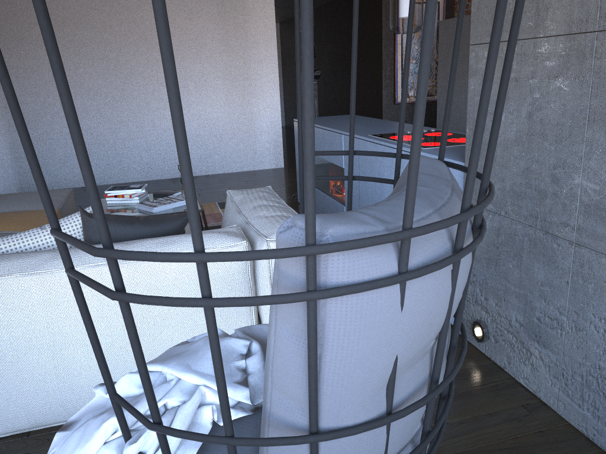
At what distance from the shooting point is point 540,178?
6.18 feet

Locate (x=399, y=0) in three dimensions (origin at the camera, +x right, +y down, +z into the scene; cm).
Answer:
(56, -133, 303)

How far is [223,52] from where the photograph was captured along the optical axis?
6.75m

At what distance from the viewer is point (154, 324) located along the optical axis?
1.97 meters

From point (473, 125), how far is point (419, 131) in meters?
1.81

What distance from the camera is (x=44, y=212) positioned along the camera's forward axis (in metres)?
3.83

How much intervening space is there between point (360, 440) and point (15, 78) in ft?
22.3

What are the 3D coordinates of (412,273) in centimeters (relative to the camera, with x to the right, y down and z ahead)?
(13, 5, 63)

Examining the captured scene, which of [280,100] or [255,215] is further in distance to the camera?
[280,100]

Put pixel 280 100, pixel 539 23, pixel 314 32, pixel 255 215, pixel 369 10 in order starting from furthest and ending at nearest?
pixel 280 100 → pixel 314 32 → pixel 369 10 → pixel 255 215 → pixel 539 23

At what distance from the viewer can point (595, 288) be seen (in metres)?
1.70

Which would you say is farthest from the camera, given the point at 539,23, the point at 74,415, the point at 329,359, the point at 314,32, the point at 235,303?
the point at 314,32

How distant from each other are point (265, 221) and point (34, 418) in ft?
3.82

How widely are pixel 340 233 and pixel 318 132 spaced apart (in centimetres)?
387

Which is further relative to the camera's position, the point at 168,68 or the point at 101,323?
the point at 101,323

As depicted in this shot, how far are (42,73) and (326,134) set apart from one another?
405 cm

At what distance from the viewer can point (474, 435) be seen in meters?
1.87

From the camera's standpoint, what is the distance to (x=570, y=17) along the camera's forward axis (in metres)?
1.66

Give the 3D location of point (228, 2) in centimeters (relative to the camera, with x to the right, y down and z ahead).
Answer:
(-94, -288, 660)

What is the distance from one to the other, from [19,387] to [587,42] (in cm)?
224

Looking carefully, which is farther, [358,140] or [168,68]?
[358,140]

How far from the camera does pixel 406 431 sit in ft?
2.54

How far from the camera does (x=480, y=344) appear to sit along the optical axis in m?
2.40
